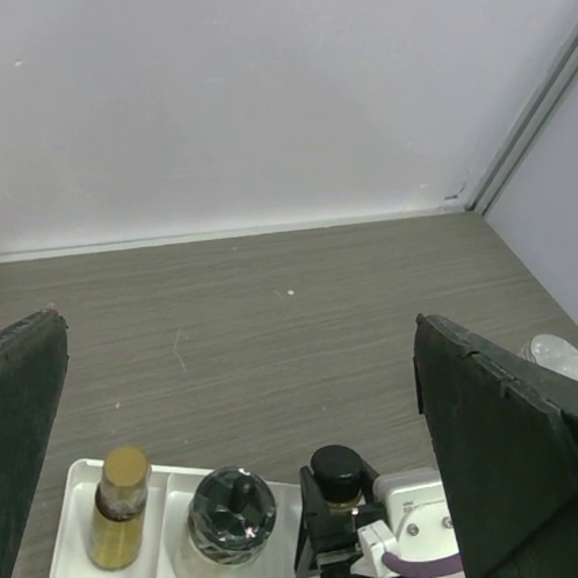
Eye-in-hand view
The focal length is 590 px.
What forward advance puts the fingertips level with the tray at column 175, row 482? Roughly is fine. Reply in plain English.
Along the gripper's pointing direction, the tray at column 175, row 482 lies ahead of the fingertips by 9cm.

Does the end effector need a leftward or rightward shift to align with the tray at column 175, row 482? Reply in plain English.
To reach the tray at column 175, row 482, the hand has to go left.

